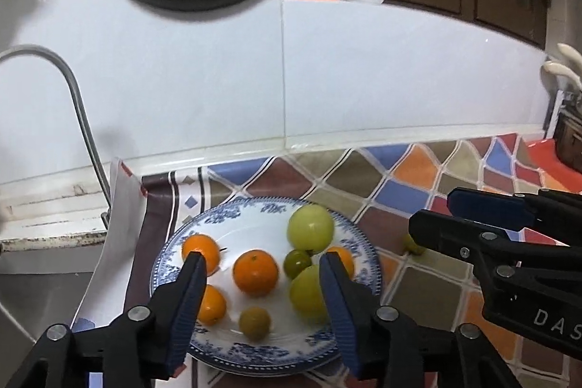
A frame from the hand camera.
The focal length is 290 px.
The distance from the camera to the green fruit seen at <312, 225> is 27 cm.
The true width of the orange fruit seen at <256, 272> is 4 cm.
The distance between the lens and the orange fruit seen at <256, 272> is 24 cm.
